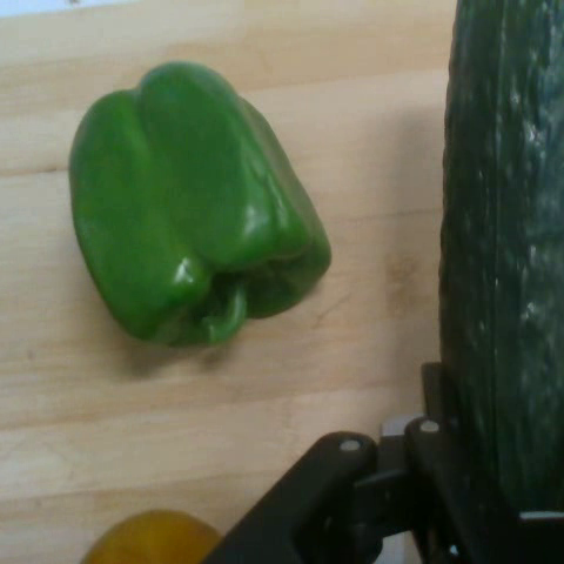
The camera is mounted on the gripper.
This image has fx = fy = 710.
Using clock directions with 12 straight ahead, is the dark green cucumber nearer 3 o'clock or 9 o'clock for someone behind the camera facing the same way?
3 o'clock

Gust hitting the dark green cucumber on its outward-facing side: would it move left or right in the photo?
Left

